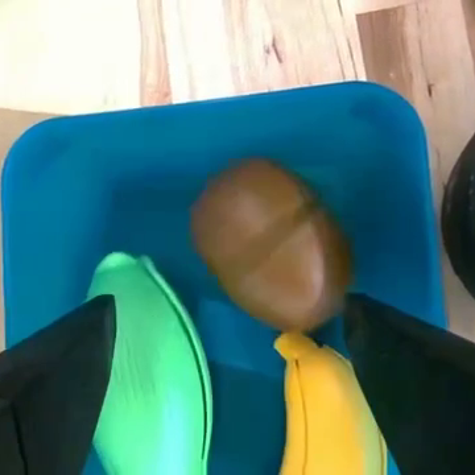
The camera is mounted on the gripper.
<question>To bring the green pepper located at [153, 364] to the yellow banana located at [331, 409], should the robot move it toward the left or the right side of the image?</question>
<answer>right</answer>
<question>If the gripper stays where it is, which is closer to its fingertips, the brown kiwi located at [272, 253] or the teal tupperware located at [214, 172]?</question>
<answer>brown kiwi</answer>
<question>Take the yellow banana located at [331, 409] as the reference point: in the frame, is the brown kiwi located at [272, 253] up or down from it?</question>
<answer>up</answer>
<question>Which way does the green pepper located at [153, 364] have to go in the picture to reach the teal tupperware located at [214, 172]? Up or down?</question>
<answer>up</answer>
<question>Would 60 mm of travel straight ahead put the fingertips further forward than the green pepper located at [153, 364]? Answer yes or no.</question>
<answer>Yes.</answer>
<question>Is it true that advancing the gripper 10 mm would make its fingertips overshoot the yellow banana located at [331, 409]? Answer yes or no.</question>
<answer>No.</answer>
